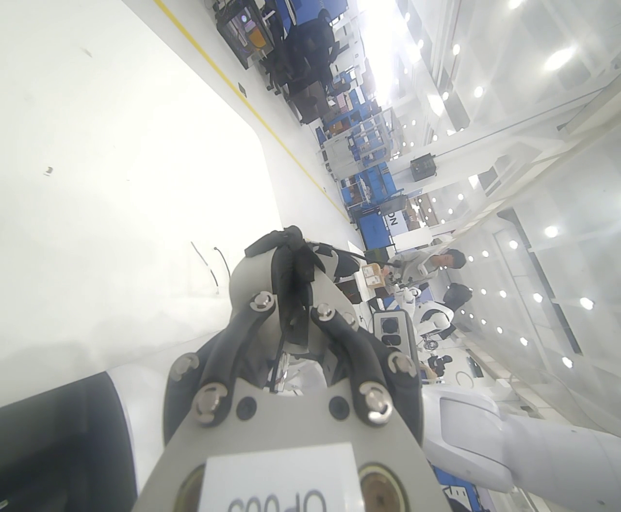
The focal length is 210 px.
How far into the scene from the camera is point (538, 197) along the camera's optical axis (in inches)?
174.34

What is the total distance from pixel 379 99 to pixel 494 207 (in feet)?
12.762

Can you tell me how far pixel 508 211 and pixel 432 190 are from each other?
1.713m

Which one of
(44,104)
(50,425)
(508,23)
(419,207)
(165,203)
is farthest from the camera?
(419,207)

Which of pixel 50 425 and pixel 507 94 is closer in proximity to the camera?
pixel 50 425

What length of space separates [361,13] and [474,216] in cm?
507.5

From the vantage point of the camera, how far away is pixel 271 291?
0.107m

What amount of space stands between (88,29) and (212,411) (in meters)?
0.509

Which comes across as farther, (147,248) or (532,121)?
(532,121)

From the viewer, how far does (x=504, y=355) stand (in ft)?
18.588

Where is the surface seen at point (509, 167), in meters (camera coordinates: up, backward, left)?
(1.863, -4.602, -4.494)

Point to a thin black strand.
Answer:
(280, 349)

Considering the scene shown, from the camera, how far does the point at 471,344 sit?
594.8cm

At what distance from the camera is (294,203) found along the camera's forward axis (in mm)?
2800

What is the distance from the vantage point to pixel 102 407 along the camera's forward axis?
0.205 metres

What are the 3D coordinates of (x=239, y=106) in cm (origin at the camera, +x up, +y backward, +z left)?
(151.4, -221.0, 60.5)

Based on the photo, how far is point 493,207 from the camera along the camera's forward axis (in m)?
5.369

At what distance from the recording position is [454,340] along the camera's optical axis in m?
6.030
